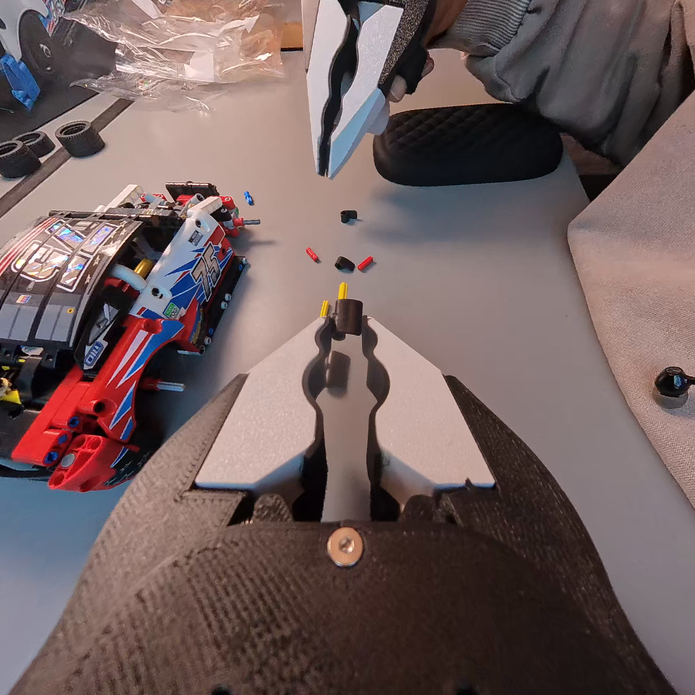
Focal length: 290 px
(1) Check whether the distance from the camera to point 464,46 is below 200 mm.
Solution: No.
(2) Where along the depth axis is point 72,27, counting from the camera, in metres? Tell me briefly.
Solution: Point 72,27 lies at roughly 0.419 m from the camera.
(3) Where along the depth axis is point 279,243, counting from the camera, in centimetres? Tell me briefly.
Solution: In this image, the depth of point 279,243 is roughly 26.0 cm.
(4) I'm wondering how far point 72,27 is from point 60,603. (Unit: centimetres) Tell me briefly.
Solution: The estimated distance from point 72,27 to point 60,603 is 69.7 cm.
